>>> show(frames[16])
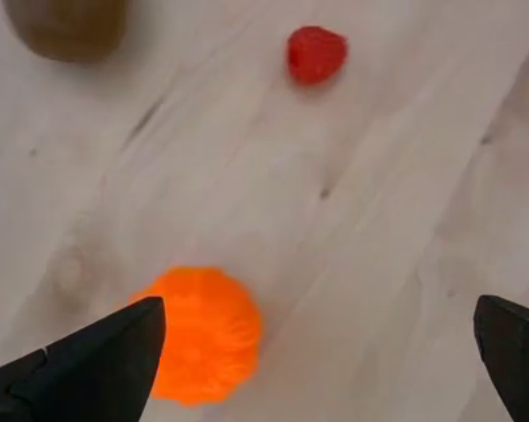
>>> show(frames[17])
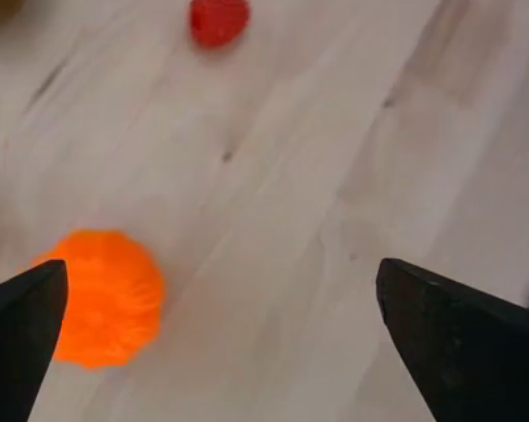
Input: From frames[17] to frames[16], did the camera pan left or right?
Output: left
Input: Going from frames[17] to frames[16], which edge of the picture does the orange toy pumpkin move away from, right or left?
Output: left
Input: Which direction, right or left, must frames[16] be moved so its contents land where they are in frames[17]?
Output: left
